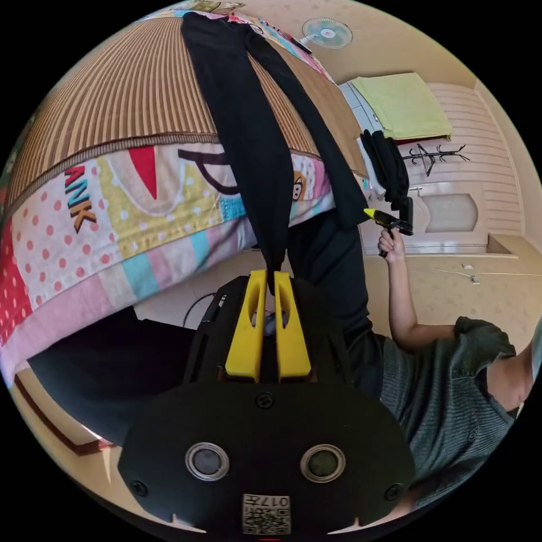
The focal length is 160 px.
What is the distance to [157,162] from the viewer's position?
0.480 feet

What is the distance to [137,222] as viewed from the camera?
15.4 cm

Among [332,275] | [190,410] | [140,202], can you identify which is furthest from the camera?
[332,275]

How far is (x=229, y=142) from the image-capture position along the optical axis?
0.637 feet

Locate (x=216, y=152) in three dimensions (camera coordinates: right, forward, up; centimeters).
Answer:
(-8.2, 19.7, 17.9)

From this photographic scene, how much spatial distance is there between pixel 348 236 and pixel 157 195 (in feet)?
1.83

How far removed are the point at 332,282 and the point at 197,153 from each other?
49.1 centimetres

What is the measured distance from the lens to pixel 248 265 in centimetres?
122.7

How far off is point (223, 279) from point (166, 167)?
98.9 cm

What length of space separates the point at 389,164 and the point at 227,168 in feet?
3.47

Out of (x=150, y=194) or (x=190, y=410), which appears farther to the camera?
(x=150, y=194)

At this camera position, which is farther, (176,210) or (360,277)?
(360,277)

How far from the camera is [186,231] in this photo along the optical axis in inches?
8.31

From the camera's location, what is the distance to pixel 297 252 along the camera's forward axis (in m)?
0.62

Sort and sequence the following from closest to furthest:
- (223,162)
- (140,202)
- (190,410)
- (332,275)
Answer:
1. (190,410)
2. (140,202)
3. (223,162)
4. (332,275)

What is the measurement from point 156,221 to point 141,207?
2.8cm

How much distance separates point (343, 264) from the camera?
51.2 centimetres

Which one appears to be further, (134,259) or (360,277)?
(360,277)

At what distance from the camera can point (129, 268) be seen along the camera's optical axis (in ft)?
0.54

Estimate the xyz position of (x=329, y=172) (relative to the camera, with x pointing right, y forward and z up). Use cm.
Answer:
(17.8, 42.4, 30.3)

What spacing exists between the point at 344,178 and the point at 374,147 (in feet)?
2.38

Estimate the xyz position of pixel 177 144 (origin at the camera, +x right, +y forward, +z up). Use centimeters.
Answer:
(-12.7, 15.6, 17.2)

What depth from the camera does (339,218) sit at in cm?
50.6
